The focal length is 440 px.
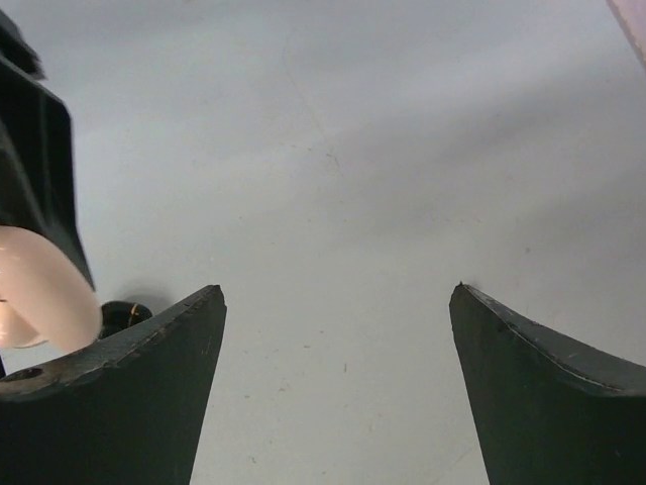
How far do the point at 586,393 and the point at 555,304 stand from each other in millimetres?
391

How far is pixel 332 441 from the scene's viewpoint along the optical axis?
355mm

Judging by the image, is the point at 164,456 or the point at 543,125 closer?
the point at 164,456

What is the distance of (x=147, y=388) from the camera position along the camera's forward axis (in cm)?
9.1

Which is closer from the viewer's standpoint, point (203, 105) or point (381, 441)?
point (381, 441)

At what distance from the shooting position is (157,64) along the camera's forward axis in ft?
1.331

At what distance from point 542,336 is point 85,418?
0.299 ft

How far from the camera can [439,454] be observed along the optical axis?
0.365 meters

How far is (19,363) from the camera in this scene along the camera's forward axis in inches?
13.27

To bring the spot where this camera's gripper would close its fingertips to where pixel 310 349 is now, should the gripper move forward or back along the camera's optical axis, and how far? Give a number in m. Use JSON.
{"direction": "forward", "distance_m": 0.219}

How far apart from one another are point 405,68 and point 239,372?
334mm

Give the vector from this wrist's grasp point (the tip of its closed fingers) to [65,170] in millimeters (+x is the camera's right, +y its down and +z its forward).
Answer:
(-110, -47, 30)

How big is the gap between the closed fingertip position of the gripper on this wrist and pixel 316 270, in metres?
0.235

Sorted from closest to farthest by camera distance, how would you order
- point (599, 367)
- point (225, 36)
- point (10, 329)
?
1. point (599, 367)
2. point (10, 329)
3. point (225, 36)

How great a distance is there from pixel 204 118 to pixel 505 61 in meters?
0.324

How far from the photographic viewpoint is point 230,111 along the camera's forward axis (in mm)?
406

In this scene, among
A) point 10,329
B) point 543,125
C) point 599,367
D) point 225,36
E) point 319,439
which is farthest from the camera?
point 543,125

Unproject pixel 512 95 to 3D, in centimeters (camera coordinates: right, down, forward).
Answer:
(20.2, -15.7, 45.5)

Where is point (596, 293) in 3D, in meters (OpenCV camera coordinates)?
(0.271, 0.051, 0.419)

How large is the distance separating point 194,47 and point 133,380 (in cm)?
40.0

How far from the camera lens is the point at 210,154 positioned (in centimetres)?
39.4

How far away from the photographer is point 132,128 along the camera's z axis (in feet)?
1.276

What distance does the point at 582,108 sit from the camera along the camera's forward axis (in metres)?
0.466

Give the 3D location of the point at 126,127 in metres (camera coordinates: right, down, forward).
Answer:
(-0.173, -0.101, 0.388)

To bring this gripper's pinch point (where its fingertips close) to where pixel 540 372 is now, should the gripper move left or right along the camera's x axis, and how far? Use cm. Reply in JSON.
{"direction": "right", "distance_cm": 3.8}

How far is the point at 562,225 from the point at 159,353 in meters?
0.436

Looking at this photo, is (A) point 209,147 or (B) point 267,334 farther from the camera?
(A) point 209,147
